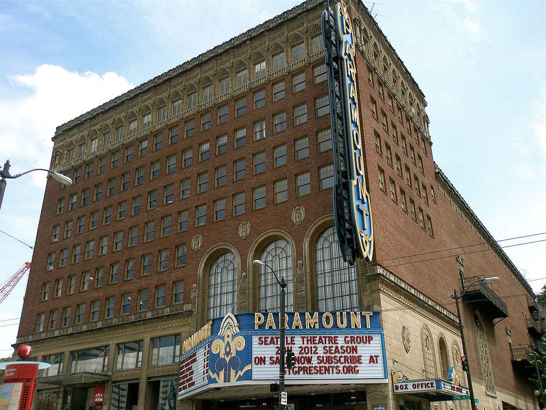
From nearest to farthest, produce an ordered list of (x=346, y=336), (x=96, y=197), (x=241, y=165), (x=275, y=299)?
(x=346, y=336)
(x=275, y=299)
(x=241, y=165)
(x=96, y=197)

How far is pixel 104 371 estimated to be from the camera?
46812 mm

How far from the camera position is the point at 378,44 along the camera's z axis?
51.3 metres

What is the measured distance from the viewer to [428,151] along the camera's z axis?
5888 cm

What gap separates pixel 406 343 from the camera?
1422 inches

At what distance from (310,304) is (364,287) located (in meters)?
4.24

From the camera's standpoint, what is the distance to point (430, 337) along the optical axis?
4103 cm

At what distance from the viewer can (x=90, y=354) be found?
48594mm

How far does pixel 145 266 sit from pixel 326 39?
87.6ft

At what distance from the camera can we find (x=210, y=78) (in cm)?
5312

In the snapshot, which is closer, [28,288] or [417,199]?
[417,199]

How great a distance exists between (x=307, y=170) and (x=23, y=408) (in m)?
26.9

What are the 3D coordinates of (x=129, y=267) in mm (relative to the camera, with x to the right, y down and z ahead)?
(-14107, 6121, 50469)

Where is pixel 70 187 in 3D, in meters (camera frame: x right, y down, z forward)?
(-23.77, -2.10, 60.16)

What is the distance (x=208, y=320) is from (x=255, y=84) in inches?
885

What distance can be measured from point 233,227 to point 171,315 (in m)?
9.24

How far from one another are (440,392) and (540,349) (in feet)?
168

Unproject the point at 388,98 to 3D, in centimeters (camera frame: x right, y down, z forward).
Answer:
(1144, -1054, 5075)

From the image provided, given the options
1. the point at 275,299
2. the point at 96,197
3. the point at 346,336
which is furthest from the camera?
the point at 96,197

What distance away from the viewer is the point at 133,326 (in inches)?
1825

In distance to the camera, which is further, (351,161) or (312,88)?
(312,88)

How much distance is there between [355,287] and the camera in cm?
3616

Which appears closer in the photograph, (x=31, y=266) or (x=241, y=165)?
(x=241, y=165)
